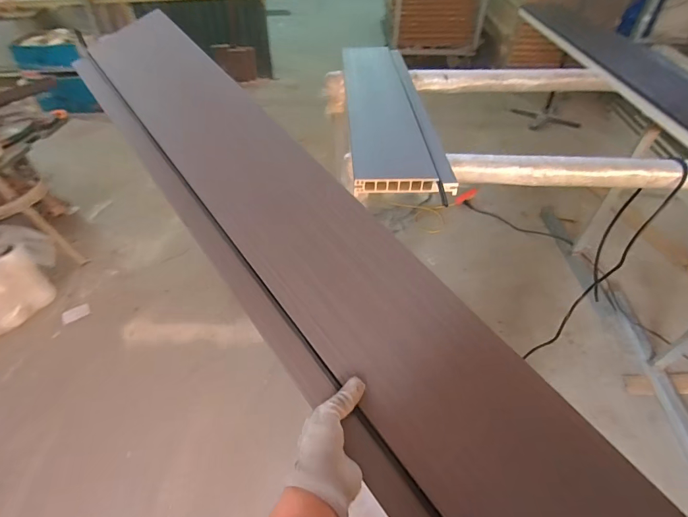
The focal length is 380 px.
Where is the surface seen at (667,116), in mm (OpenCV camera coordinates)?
(883, -387, 1033)

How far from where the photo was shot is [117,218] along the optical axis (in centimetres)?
215.3

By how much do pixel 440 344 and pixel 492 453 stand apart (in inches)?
4.76

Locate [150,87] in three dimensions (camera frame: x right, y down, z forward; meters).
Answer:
(-0.351, -0.311, 0.689)

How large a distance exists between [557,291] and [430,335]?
152.8 cm

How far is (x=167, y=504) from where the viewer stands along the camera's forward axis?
1.21m

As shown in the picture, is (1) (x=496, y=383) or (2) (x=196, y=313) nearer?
(1) (x=496, y=383)

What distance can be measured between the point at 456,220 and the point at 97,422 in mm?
1845

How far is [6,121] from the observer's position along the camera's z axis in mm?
1504

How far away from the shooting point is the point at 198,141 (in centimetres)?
64.8

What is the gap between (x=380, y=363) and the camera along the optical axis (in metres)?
0.44

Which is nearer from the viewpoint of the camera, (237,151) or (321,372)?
(321,372)

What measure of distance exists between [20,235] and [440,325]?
1876mm

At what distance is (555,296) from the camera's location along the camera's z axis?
5.572ft

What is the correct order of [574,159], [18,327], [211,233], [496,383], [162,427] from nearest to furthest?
1. [496,383]
2. [211,233]
3. [574,159]
4. [162,427]
5. [18,327]

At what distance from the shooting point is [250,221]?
1.821ft

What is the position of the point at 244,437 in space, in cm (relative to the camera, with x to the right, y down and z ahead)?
(-35.5, 63.6, 134.6)

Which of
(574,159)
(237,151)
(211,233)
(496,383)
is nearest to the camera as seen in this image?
(496,383)

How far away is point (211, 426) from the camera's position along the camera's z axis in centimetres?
134.6

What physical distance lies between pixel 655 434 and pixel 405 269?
149.0 centimetres

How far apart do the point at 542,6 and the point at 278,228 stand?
1.76m

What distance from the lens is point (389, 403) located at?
423 mm

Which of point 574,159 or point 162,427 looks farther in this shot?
point 162,427
